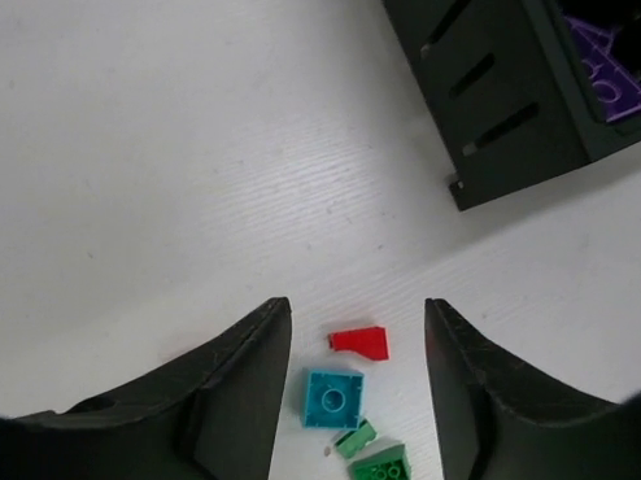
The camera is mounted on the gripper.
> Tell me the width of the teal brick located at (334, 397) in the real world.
around 34 mm
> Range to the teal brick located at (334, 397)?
around 287 mm
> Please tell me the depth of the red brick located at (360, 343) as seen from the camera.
around 297 mm
